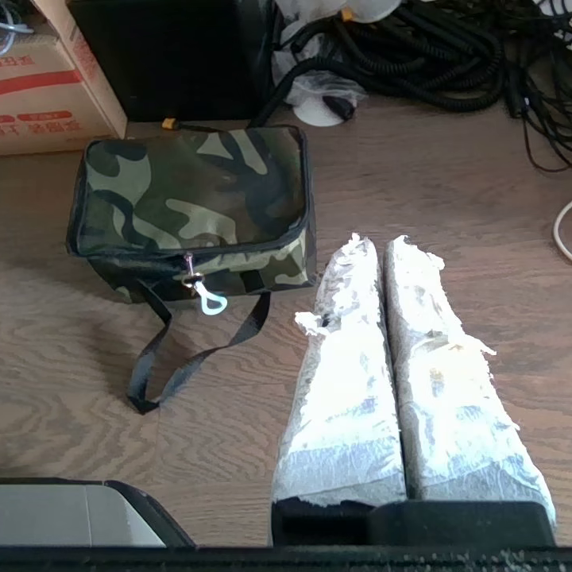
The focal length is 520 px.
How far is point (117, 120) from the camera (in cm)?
92.0
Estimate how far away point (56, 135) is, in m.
0.908
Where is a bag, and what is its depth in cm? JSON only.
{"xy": [191, 223], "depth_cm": 66.3}
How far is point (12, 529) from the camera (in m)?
0.427
